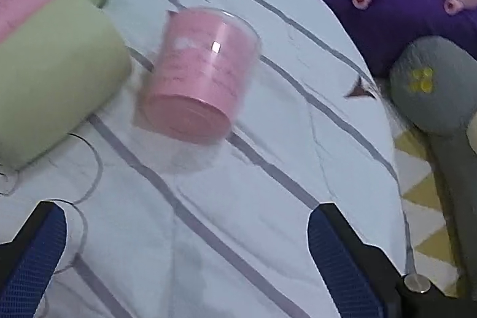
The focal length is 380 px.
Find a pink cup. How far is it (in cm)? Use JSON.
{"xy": [199, 77], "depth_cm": 21.8}
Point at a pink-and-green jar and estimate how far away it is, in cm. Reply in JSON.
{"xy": [8, 9], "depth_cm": 24.7}
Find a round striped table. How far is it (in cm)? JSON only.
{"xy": [193, 273], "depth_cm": 19.7}
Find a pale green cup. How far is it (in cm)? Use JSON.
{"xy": [42, 89], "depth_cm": 20.7}
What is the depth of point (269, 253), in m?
0.204
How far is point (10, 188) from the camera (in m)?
0.225
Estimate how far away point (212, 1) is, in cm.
33.8
